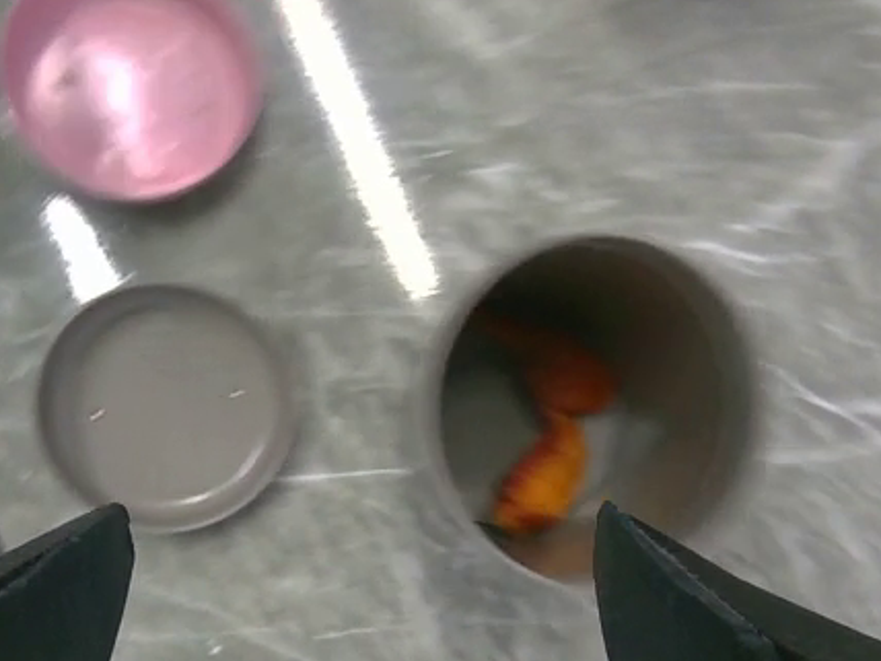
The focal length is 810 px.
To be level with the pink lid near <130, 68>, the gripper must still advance 28.6 cm.
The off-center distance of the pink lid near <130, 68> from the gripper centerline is 11.6 cm to the left.
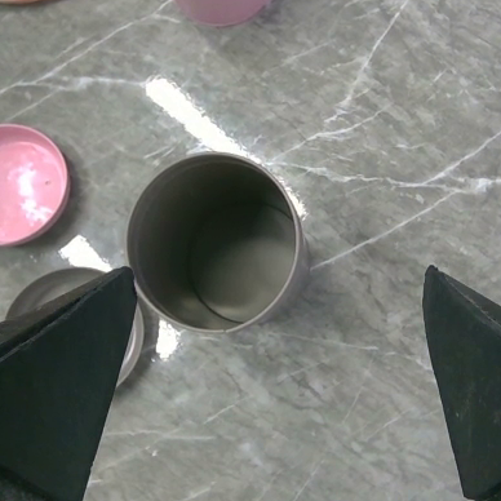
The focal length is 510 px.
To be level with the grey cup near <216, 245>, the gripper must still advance 18.6 cm.
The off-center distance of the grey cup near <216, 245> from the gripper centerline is 6.4 cm to the left.
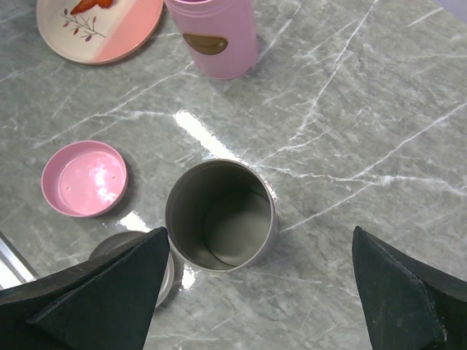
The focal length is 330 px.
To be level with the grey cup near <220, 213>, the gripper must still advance 19.0 cm.
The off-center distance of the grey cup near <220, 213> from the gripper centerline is 6.5 cm to the left.
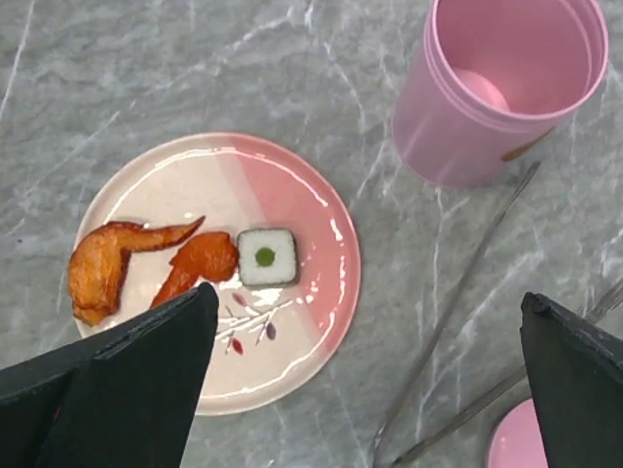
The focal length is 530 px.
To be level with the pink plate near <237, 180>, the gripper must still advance 21.4 cm.
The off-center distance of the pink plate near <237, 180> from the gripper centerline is 11.4 cm to the left.
